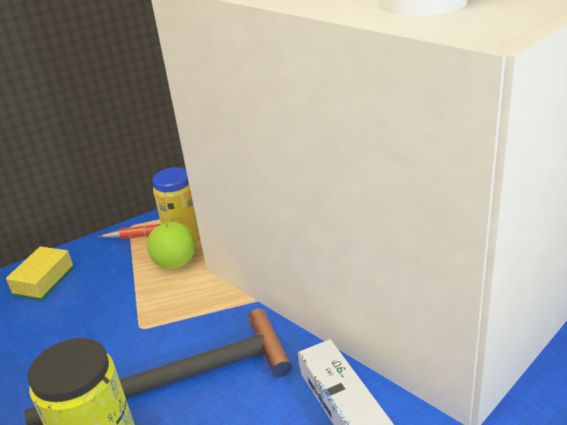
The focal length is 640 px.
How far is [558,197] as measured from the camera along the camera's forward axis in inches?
26.24

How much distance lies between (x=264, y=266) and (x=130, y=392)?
0.777ft

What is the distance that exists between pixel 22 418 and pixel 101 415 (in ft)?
0.645

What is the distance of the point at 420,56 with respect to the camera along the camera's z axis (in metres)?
0.548

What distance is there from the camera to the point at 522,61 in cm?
50.0

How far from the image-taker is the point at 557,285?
770 millimetres

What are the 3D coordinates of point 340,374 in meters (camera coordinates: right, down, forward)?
(0.068, 0.194, 0.767)

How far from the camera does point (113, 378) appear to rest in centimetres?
68.7

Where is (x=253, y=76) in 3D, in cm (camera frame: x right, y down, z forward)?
(-3.3, -15.2, 72.3)

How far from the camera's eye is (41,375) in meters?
0.665

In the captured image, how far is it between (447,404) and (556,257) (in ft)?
0.695

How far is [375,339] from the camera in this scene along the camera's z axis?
30.83 inches

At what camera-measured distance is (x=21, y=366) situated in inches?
35.04

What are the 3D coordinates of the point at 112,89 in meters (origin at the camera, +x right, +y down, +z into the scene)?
(-0.349, -0.252, 1.336)

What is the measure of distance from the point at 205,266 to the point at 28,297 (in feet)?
0.890

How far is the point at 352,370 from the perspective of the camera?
0.770 meters

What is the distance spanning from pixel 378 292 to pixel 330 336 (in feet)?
0.477

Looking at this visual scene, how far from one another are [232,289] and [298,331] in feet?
0.462
